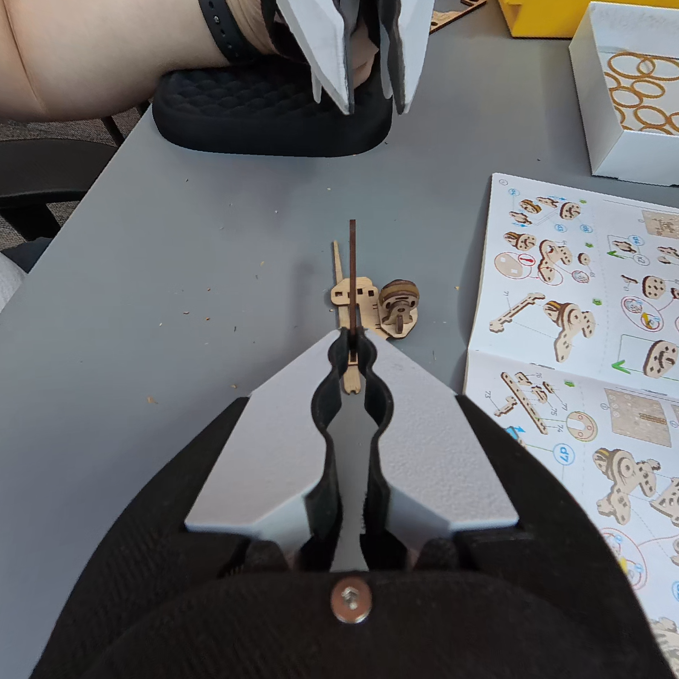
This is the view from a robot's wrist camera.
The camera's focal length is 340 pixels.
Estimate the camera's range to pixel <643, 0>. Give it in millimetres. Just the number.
318

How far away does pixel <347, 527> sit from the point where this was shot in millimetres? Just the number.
150

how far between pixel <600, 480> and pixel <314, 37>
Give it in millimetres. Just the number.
227

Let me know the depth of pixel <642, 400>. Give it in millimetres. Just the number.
169

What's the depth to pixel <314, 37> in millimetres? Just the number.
145

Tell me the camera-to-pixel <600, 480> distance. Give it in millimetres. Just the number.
150

